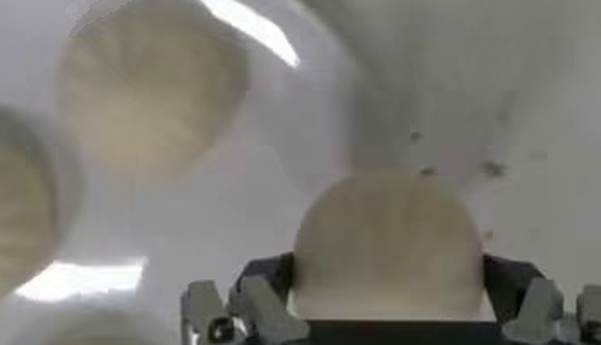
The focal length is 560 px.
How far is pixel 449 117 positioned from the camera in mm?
356

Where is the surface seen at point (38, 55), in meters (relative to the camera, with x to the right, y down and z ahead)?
(-0.137, -0.062, 0.309)

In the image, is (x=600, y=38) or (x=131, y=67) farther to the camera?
(x=600, y=38)

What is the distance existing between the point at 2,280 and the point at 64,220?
0.138 ft

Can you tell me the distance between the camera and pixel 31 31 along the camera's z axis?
1.006 ft

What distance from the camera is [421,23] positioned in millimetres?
349

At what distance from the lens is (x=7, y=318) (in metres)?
0.322

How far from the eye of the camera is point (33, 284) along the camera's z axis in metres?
0.323

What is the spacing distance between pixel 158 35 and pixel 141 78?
0.083 feet

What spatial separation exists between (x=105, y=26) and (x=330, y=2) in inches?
5.08

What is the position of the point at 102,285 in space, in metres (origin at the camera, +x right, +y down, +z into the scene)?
(-0.108, 0.062, 0.328)

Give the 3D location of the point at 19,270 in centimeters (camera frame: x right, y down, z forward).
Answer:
(-14.8, 5.1, 32.0)

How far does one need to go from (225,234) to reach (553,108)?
0.758 ft

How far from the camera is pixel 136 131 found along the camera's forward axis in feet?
1.051

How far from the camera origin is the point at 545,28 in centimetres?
36.1

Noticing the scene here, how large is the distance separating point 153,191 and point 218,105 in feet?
0.197

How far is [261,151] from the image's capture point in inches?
13.12

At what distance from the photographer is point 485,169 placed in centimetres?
36.1

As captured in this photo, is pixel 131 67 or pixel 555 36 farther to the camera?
pixel 555 36

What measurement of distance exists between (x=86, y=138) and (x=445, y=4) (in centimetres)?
23.0
